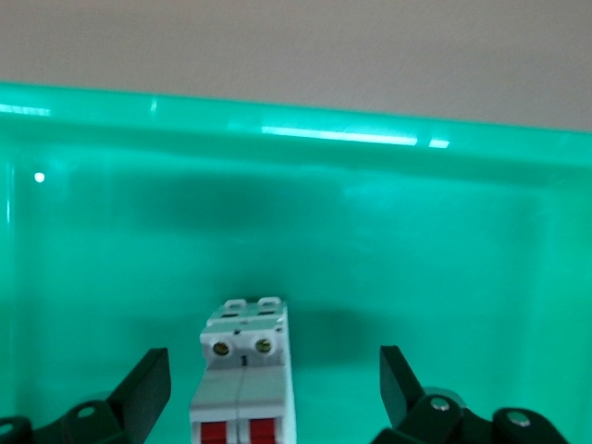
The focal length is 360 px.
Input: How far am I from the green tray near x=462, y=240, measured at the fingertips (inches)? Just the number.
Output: 4.4
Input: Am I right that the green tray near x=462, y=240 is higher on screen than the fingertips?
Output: yes
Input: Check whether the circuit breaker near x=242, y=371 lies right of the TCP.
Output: no
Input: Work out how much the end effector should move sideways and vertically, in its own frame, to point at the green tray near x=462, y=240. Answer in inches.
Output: 3.9 right, then 1.9 up
